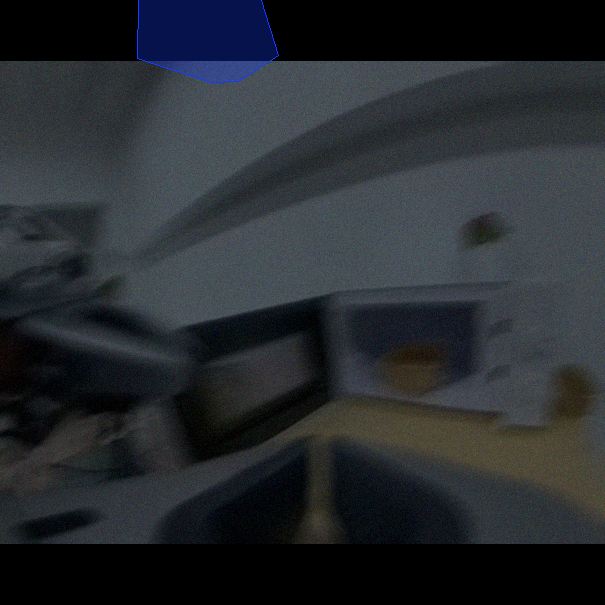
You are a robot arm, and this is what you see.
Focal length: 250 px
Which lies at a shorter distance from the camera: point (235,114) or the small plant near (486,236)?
The small plant near (486,236)
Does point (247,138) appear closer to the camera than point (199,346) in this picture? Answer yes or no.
No
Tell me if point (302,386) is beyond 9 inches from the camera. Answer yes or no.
Yes
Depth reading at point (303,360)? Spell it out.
Twenty inches
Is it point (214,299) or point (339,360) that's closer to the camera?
Point (339,360)
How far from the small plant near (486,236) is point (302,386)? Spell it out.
Twenty-one inches
